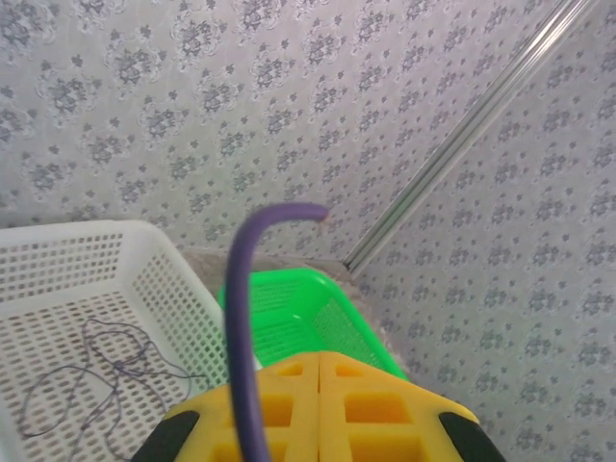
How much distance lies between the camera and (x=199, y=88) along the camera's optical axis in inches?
20.90

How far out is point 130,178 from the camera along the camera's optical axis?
58.2cm

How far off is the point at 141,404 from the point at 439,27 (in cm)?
72.4

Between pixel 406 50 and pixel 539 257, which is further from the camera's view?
pixel 539 257

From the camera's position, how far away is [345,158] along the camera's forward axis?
0.761m

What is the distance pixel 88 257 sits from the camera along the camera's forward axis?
511 millimetres

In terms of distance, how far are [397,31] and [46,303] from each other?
0.650 m

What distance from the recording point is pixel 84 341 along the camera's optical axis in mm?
478

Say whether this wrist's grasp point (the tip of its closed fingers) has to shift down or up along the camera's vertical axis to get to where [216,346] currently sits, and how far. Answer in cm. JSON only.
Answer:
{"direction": "down", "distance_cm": 11.5}

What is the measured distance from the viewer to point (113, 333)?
1.661 ft

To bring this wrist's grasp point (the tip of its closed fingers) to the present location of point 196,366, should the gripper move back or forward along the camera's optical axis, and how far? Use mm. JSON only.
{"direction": "forward", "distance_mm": 409}

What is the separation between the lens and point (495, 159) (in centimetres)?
80.4

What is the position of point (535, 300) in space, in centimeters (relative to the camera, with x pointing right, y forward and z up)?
(42.7, 71.7, -13.3)

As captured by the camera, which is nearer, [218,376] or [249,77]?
[218,376]

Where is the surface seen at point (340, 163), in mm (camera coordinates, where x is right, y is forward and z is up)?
(56, 764, 138)

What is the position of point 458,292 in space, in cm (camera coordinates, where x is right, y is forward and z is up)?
(32.3, 83.2, -13.4)

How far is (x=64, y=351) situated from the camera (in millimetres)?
457

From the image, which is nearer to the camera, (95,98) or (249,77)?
(95,98)

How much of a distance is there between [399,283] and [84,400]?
70.9 cm

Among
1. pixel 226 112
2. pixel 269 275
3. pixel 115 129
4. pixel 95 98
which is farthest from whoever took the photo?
pixel 269 275

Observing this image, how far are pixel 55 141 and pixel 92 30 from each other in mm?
158

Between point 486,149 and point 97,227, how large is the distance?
75.9 cm

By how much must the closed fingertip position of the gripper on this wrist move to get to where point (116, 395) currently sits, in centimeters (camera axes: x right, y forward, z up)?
(-23.8, 36.0, -16.3)

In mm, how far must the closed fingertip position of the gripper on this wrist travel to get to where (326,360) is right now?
11

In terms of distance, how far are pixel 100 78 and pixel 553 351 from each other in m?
0.847

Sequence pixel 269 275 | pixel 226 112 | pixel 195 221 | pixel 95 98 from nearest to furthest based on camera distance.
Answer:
pixel 95 98
pixel 226 112
pixel 269 275
pixel 195 221

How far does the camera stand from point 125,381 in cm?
47.1
